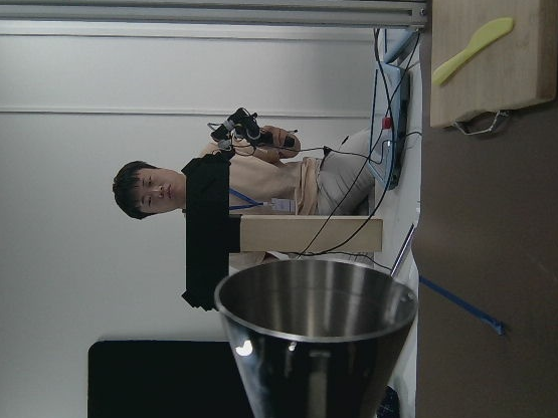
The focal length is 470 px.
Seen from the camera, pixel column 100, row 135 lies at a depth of 8.4 feet.
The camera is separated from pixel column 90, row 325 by 8.4 feet.
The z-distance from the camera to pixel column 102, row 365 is 8.3 feet.
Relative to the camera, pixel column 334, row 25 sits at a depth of 2.2 feet.
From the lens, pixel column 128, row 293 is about 8.4 feet away.
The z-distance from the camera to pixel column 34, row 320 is 8.4 feet.
